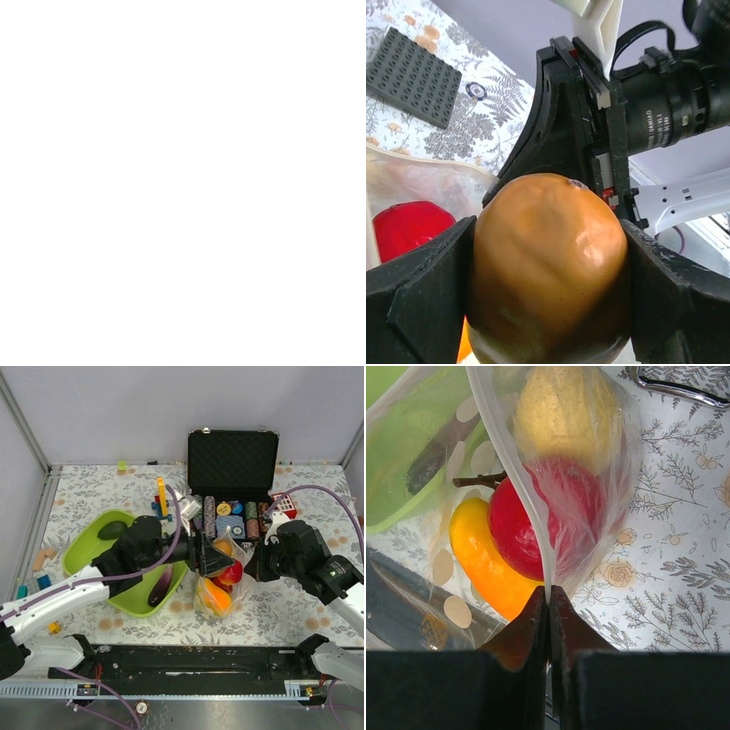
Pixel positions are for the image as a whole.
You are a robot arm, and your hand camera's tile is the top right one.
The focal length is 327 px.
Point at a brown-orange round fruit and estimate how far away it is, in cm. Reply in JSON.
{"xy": [549, 266], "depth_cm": 10.2}
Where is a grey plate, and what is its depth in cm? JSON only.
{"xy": [410, 75], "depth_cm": 48.7}
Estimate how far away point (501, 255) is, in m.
0.108
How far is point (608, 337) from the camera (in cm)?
10.9
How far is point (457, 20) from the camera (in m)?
0.668
